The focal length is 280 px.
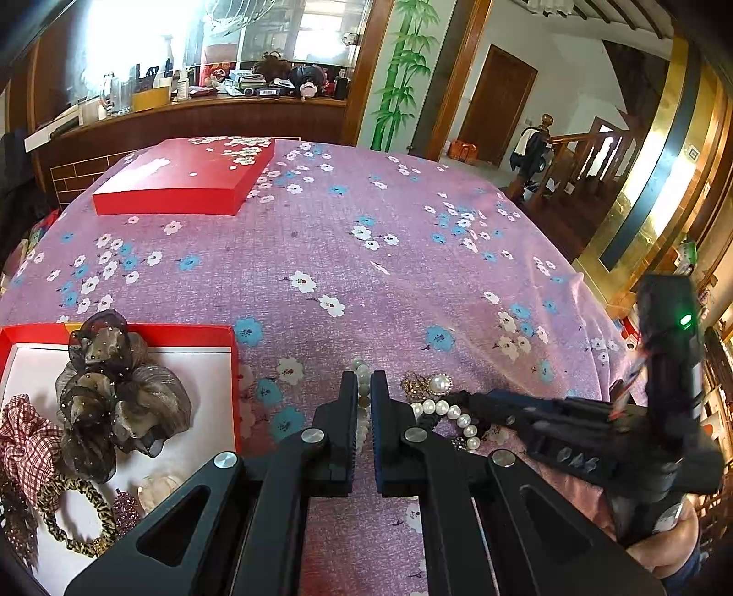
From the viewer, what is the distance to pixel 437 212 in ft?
1.35

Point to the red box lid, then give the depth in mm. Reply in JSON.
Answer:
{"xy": [183, 186], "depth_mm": 262}

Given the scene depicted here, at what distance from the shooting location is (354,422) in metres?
0.09

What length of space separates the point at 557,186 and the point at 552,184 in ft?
0.40

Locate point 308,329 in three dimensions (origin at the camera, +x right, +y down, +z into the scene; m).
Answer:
(-0.043, 0.017, 0.212)

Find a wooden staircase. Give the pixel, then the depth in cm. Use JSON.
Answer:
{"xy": [573, 156], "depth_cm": 202.8}

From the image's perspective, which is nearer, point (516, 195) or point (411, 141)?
point (411, 141)

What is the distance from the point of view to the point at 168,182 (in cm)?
26.2

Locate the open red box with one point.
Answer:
(232, 367)

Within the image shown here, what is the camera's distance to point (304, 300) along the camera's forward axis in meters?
0.23

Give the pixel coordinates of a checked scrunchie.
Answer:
[25, 449]

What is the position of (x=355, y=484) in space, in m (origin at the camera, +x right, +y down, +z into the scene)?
(-0.005, 0.105, 0.143)

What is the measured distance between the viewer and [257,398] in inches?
6.54

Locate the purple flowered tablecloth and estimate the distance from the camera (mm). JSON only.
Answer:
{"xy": [367, 257], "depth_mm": 289}

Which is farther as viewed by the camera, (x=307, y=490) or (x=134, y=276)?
(x=134, y=276)

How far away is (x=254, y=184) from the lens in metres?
0.35

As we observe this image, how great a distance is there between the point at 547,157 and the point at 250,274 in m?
3.40

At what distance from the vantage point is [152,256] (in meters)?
0.22

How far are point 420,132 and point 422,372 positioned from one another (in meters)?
0.82

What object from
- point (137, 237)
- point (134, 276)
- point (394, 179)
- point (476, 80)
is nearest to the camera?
point (134, 276)

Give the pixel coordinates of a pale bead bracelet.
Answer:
(362, 374)

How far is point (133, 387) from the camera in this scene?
4.11 inches

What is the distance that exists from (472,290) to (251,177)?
0.32 meters
